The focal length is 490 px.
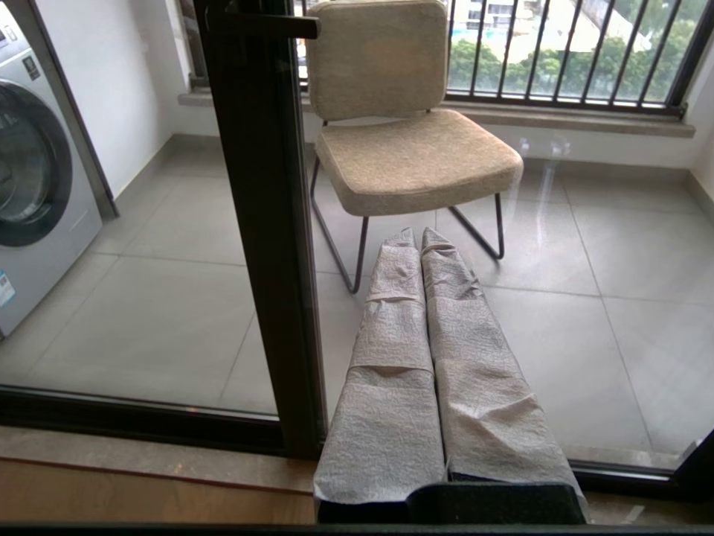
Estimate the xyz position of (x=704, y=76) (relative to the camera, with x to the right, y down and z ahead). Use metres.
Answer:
(1.452, -0.801, 1.972)

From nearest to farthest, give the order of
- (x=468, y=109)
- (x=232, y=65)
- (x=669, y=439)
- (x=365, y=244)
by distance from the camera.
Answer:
(x=232, y=65) < (x=669, y=439) < (x=365, y=244) < (x=468, y=109)

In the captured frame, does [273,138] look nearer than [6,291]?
Yes

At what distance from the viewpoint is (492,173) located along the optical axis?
154.5 cm

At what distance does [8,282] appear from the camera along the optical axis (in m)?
1.477

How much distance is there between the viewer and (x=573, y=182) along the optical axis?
2.150 metres

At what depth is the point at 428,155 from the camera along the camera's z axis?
1.655m

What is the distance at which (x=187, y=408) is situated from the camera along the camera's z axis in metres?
1.303

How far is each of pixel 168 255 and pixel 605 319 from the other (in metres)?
1.500

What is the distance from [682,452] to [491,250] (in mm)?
902

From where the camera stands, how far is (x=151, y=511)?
115.7 centimetres

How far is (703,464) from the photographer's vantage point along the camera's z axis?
98.0 centimetres

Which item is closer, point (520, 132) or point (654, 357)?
point (654, 357)

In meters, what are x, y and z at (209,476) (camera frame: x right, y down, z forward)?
(-0.364, 0.521, 1.210)

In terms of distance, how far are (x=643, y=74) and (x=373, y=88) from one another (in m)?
1.226

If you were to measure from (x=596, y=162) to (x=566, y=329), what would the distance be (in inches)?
40.29

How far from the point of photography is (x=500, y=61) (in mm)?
2131

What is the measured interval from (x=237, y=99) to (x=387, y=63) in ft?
4.165

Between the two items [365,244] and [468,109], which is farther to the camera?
[468,109]

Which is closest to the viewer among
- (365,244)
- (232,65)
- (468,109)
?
(232,65)

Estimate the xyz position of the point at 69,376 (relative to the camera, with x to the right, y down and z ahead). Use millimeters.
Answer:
(-866, 329, 1500)

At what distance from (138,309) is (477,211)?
1338 millimetres

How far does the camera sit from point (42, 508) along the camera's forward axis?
1177mm
